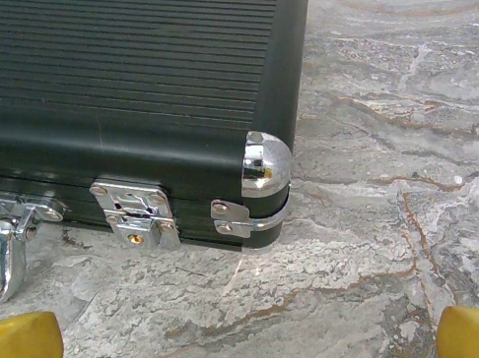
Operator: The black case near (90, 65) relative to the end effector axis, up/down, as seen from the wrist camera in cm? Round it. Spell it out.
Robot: Five centimetres up.
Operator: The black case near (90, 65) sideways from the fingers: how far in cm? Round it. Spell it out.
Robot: Six centimetres left.
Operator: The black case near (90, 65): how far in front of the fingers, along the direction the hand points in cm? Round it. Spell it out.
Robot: Eight centimetres.
